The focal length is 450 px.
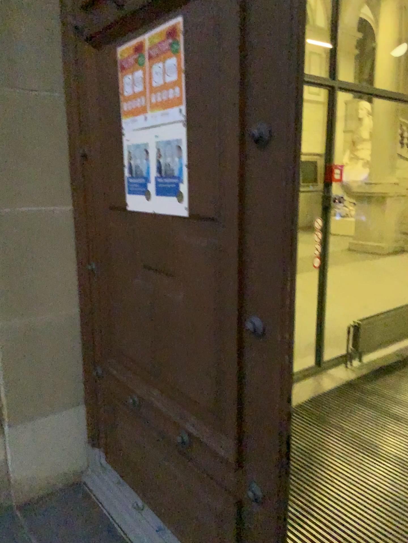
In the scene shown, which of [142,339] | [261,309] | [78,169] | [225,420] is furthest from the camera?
[78,169]

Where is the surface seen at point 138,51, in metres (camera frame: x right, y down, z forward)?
(-0.23, -0.76, 1.59)

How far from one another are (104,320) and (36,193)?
2.17 ft

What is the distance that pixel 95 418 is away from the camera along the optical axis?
91.3 inches

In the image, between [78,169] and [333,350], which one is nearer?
[78,169]

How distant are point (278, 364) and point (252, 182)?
0.49m

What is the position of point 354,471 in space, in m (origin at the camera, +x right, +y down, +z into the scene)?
(0.85, 1.15, 2.53)

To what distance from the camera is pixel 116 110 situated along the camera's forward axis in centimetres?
177

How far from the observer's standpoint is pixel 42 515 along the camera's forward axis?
7.07 feet

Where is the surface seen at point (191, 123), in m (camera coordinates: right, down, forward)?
(-0.04, -0.44, 1.40)

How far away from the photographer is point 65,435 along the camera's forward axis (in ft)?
7.66

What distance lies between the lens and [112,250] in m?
1.96

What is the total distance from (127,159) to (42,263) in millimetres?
717

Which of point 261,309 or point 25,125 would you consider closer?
point 261,309

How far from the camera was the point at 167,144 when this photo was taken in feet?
4.99

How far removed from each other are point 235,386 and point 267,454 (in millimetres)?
213

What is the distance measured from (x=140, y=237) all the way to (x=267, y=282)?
2.32ft

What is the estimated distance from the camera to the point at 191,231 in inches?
58.7

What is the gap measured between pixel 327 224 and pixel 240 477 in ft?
8.57

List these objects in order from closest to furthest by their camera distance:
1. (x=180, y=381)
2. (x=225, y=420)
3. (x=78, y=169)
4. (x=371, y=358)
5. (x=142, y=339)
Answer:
(x=225, y=420) < (x=180, y=381) < (x=142, y=339) < (x=78, y=169) < (x=371, y=358)

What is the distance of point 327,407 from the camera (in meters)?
3.23

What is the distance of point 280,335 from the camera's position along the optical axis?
1.17m
